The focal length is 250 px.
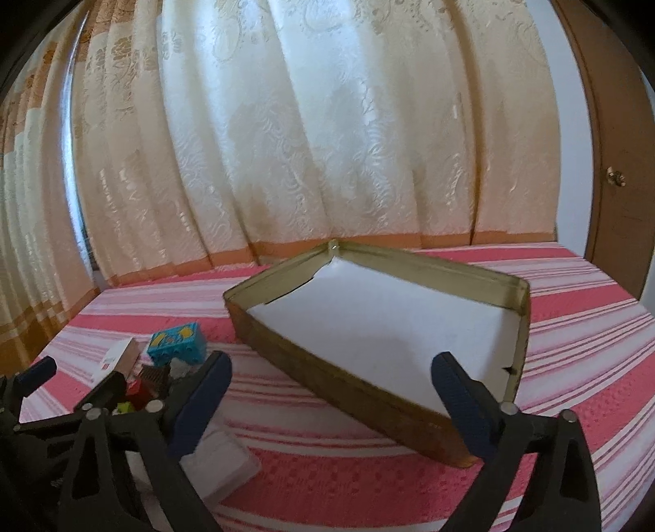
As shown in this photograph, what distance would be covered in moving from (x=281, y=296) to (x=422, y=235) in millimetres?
277

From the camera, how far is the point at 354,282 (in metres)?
0.34

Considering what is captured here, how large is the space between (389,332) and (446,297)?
0.10 metres

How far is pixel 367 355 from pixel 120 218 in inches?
22.68

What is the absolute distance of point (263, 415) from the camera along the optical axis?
0.18 m

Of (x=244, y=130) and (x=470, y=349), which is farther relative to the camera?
(x=244, y=130)

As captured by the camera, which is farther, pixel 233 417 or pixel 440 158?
pixel 440 158

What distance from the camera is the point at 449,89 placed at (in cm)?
28.4

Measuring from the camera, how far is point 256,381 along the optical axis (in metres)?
0.21

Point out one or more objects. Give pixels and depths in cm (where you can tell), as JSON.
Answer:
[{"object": "clear flat packet", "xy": [221, 458]}, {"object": "tin box", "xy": [328, 381], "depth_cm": 16.9}]

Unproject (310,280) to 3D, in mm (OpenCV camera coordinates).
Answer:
(-29, -2, 372)

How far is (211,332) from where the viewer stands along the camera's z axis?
0.29 m

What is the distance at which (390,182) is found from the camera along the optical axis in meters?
0.38

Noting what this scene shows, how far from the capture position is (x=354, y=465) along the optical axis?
13.5 cm

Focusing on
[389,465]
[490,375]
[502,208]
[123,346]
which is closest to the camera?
[389,465]

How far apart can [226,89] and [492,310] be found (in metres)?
0.54

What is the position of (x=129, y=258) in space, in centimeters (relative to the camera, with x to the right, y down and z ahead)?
(-47.7, -5.5, 45.6)

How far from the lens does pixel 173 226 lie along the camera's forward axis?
1.369ft
